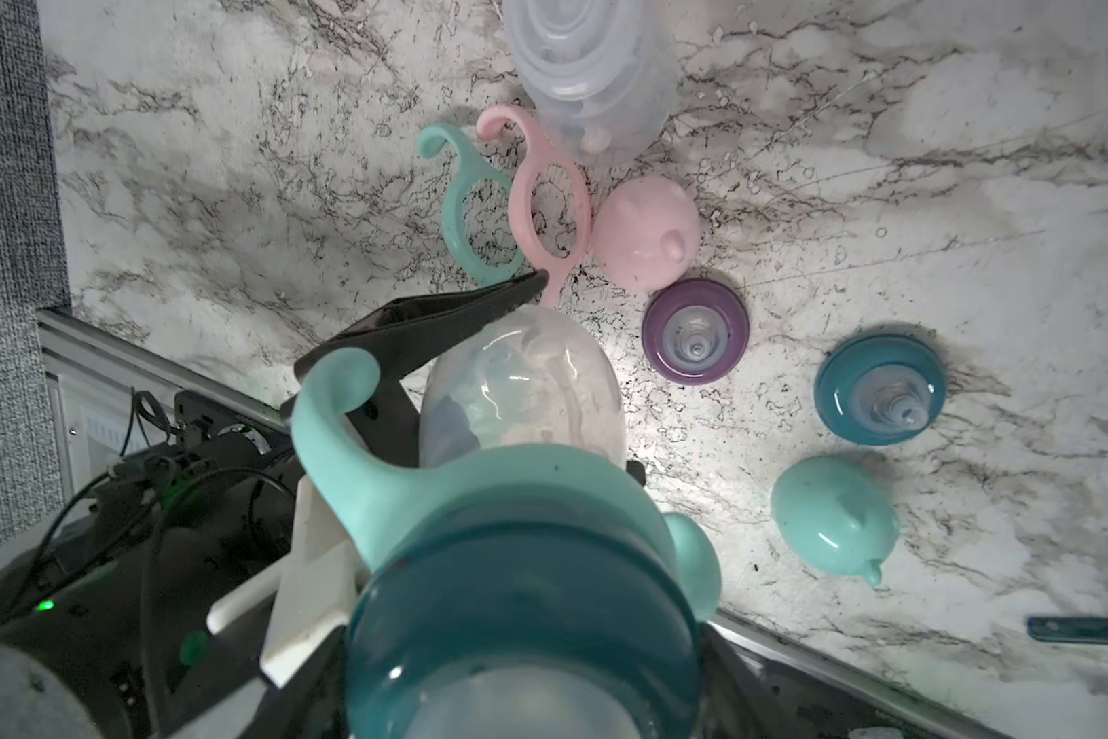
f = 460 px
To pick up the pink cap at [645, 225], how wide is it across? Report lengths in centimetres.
6.0 centimetres

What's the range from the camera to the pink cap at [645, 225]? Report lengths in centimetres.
25.8 centimetres

